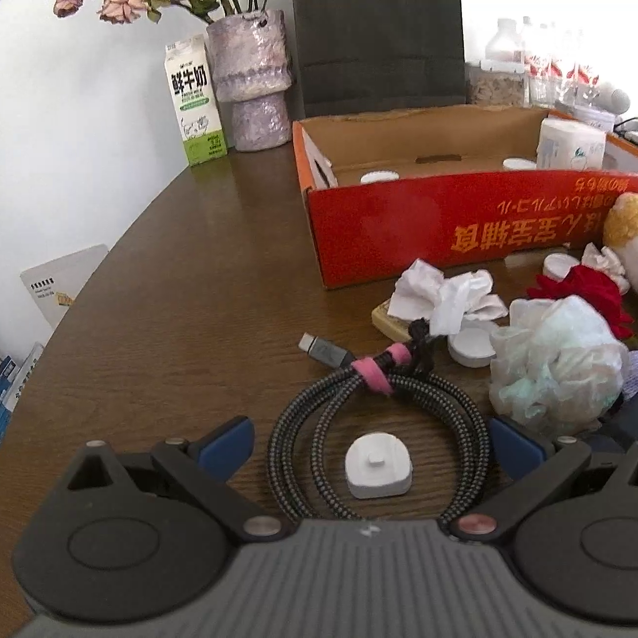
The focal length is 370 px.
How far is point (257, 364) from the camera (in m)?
0.199
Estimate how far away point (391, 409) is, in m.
0.171
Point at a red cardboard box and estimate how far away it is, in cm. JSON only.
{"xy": [454, 209], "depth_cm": 21.2}
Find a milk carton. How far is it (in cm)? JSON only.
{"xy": [187, 69], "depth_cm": 42.8}
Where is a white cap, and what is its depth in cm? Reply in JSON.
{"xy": [378, 466], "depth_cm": 13.9}
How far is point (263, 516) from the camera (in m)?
0.062
